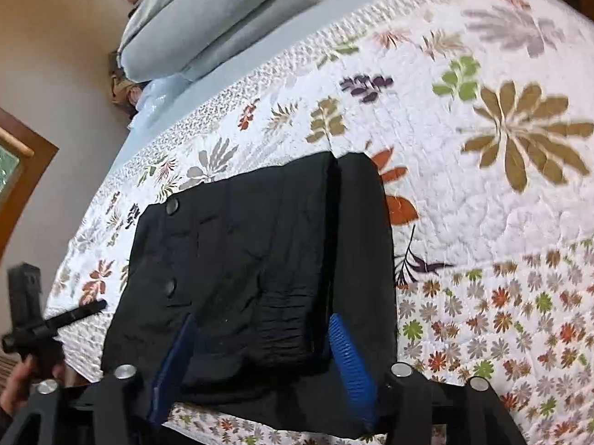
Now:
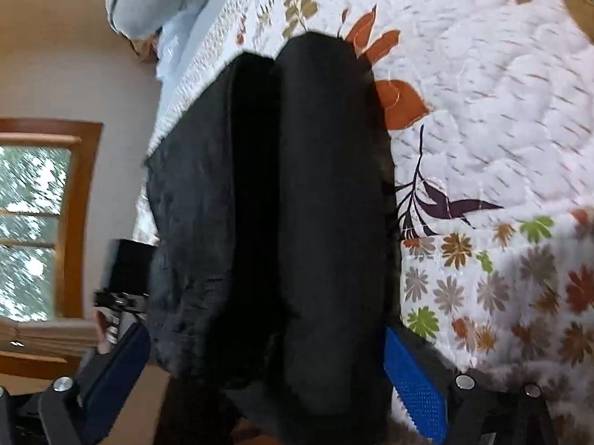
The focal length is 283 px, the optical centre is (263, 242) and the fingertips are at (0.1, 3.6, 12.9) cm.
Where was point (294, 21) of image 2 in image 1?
[320, 133]
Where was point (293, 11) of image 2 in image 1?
[320, 124]
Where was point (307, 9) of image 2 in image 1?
[335, 128]
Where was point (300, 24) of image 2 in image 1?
[325, 137]
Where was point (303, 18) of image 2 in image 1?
[329, 133]
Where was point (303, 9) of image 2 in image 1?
[331, 127]
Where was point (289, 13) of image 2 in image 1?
[315, 124]
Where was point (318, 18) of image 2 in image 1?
[344, 138]
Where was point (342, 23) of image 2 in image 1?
[365, 149]
